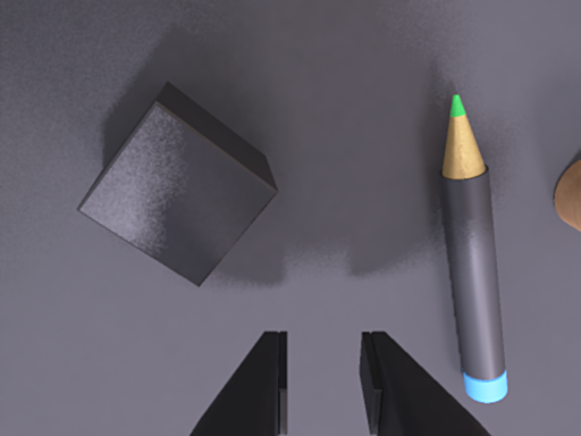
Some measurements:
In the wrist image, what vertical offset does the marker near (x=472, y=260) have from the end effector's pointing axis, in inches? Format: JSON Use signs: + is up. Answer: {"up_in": 0.5}
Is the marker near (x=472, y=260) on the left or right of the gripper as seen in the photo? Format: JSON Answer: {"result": "right"}
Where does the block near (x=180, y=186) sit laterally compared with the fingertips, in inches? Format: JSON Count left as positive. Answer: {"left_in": 1.4}
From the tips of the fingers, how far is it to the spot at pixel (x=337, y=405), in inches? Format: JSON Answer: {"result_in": 2.4}
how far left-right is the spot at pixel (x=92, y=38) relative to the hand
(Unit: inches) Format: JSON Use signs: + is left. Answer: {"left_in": 2.4}
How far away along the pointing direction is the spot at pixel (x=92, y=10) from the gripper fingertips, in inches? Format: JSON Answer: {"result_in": 1.2}
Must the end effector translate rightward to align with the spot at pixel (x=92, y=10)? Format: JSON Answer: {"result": false}
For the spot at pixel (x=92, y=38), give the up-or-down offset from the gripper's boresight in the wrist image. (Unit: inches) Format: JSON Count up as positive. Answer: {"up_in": 3.1}
